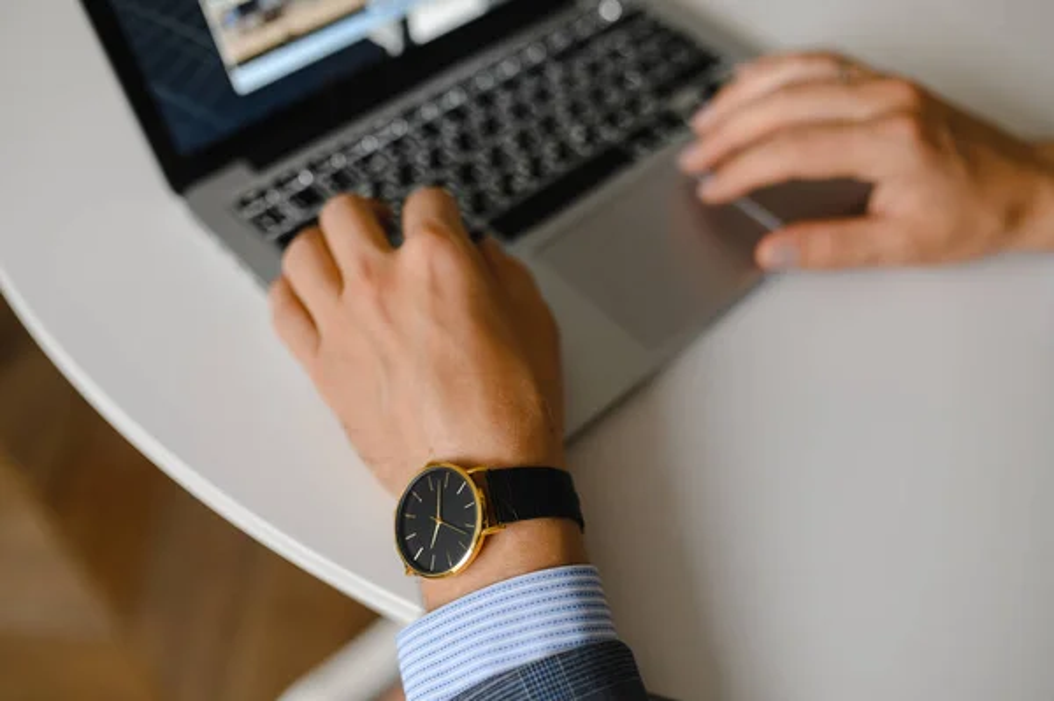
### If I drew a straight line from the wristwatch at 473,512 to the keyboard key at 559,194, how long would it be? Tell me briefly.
Roughly 18 centimetres in a straight line.

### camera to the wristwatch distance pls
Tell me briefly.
Depth: 51 centimetres.

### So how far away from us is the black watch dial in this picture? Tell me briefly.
52 centimetres.

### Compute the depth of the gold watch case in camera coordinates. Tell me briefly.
Looks like 51 centimetres.

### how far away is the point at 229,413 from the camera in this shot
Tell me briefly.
Approximately 57 centimetres.

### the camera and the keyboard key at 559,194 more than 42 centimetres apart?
yes

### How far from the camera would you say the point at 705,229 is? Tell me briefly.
That's 63 centimetres.

